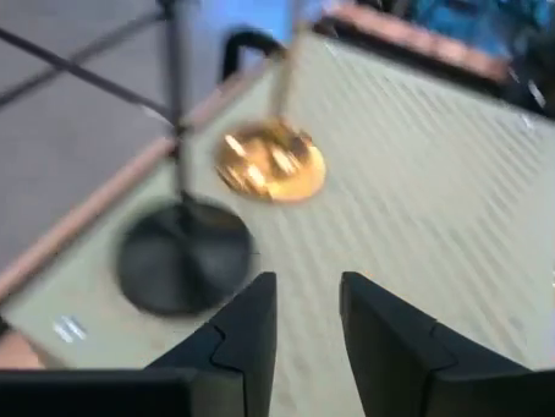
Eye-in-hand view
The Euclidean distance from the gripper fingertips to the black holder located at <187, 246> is 12 cm.
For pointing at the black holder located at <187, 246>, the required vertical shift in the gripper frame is down.
